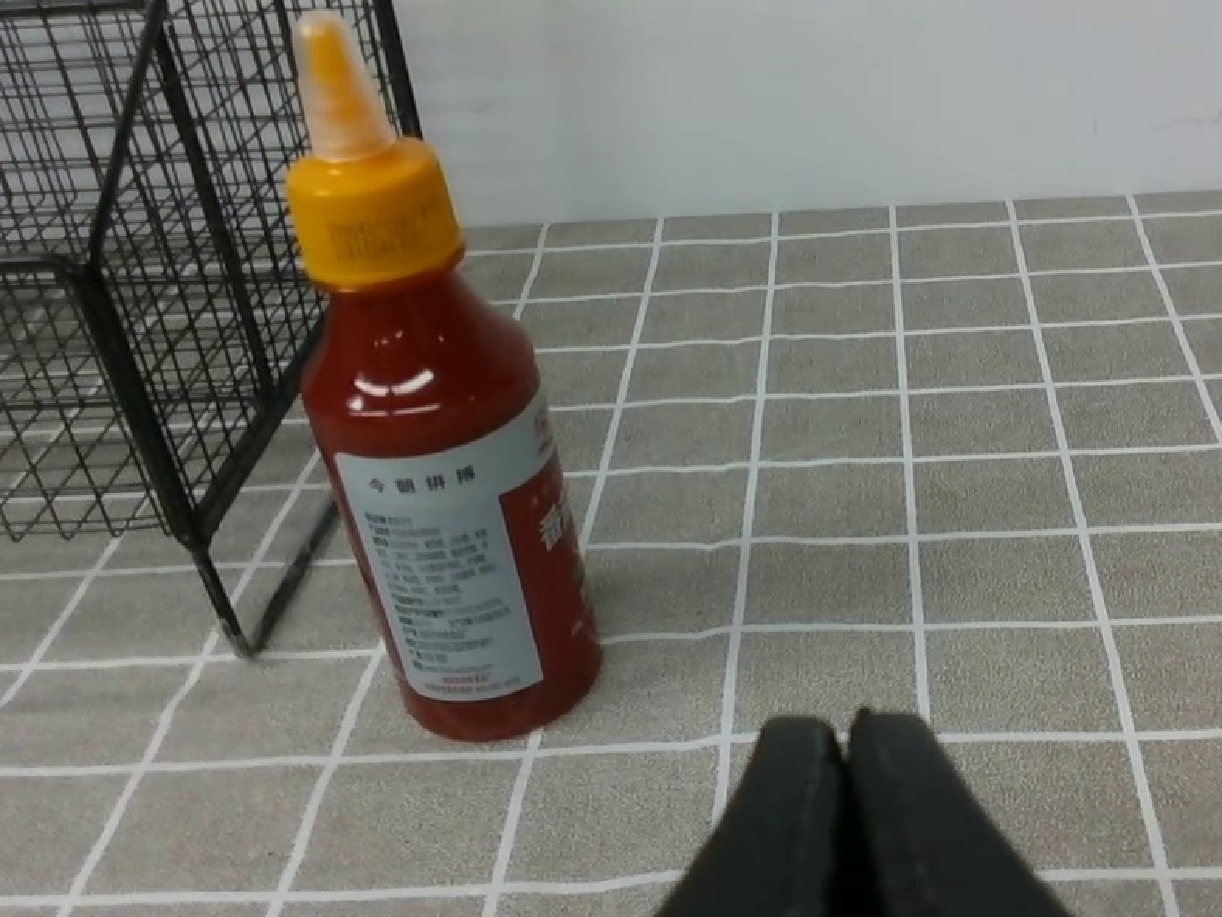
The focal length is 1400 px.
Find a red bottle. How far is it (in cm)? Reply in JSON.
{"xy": [434, 416], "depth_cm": 30.5}
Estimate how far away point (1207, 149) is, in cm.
57.6
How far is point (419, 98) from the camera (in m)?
0.58
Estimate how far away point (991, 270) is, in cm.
54.1
